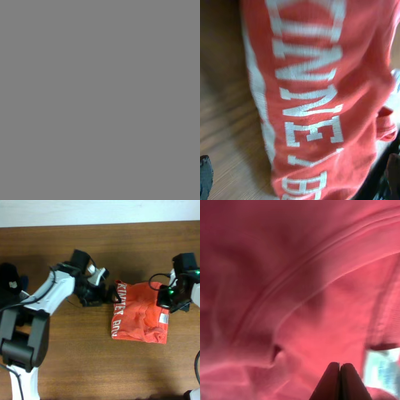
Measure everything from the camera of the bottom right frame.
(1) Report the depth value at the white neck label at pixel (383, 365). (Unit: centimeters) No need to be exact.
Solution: 17cm
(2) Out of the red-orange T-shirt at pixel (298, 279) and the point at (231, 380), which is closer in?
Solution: the red-orange T-shirt at pixel (298, 279)
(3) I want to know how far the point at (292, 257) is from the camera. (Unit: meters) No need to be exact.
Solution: 0.17m
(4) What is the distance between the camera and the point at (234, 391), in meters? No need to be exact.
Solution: 0.24m
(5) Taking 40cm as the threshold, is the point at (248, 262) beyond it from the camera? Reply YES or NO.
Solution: NO
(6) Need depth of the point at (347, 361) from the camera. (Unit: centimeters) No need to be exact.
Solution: 18cm
